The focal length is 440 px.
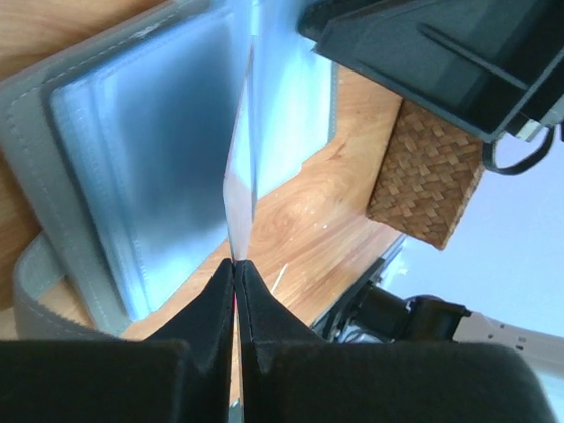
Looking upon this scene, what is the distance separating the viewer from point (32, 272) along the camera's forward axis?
0.11 m

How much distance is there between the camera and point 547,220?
2.484 feet

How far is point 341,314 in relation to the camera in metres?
0.55

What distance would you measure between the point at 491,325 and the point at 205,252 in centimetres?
43.6

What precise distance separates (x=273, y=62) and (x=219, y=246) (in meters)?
0.08

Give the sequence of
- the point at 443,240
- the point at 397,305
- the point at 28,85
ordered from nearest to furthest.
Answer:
the point at 28,85 < the point at 443,240 < the point at 397,305

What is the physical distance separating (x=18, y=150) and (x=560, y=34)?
0.18 m

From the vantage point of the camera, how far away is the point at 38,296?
0.390 feet

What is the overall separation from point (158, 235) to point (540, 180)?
29.95 inches

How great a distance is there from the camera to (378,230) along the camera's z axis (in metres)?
0.57

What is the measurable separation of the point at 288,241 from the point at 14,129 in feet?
0.71

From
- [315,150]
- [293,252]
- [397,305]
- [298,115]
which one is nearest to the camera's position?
[298,115]

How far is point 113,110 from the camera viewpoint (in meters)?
0.11

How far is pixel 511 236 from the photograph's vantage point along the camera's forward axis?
0.79 m

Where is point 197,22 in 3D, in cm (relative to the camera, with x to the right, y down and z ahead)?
(-2.5, -5.5, 12.5)

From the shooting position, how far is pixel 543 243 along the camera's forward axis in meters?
0.77

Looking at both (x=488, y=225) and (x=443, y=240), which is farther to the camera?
(x=488, y=225)

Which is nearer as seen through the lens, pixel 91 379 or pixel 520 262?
pixel 91 379

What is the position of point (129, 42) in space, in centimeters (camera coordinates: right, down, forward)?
(-4.0, -4.4, 10.9)

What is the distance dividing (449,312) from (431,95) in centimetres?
42.6

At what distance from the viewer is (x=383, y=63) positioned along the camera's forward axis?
0.17m

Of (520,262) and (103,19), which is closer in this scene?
(103,19)

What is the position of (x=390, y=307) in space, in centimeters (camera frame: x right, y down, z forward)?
(13.9, 12.5, 58.1)
